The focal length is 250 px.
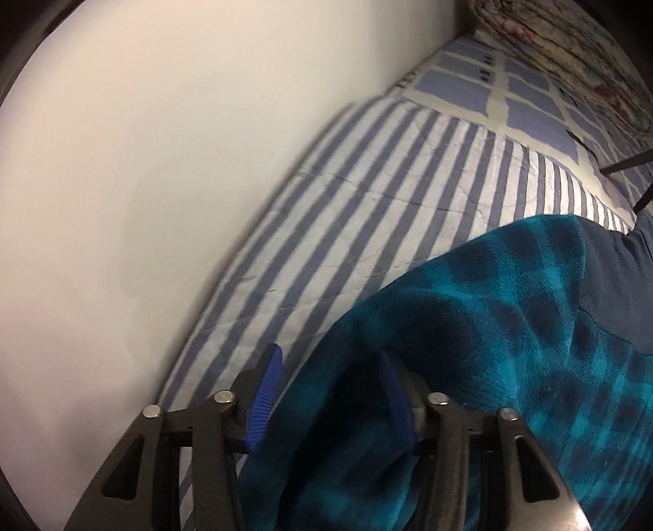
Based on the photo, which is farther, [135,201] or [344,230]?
[344,230]

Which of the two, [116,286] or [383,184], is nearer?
[116,286]

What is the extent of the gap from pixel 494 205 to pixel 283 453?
0.731ft

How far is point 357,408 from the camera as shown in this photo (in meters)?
0.115

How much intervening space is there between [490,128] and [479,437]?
31.9cm

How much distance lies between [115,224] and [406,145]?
0.229m

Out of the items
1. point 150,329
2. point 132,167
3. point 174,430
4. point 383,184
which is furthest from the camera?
point 383,184

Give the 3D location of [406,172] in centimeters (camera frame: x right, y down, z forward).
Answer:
(6.8, -9.0, 18.5)

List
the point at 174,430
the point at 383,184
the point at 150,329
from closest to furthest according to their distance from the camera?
the point at 174,430, the point at 150,329, the point at 383,184

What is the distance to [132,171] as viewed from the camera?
93 mm

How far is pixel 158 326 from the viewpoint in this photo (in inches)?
5.92

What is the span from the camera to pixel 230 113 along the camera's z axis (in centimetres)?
12.4

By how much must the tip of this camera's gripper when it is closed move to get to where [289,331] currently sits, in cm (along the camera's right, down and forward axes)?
(-2.3, -0.5, 2.9)

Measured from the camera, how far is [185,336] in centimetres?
17.7

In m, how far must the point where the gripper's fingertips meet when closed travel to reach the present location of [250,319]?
0.063

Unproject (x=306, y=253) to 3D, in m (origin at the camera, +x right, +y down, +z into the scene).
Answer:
(-0.012, -0.020, 0.175)

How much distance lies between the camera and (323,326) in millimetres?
156

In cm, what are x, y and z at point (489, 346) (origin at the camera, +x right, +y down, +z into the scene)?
(7.6, 3.0, 9.5)

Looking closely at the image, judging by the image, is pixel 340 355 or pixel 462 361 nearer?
pixel 462 361

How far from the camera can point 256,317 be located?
0.165 metres

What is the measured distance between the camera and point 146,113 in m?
0.081

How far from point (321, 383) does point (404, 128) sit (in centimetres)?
23.2

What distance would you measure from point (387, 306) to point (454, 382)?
0.163 ft

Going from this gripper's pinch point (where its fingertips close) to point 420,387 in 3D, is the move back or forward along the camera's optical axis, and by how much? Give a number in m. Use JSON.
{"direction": "back", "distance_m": 0.048}

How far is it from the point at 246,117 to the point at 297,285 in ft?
0.396

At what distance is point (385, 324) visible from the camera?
12.0 centimetres

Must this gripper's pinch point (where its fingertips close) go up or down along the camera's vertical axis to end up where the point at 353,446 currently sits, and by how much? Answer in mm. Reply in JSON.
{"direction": "down", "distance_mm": 43}
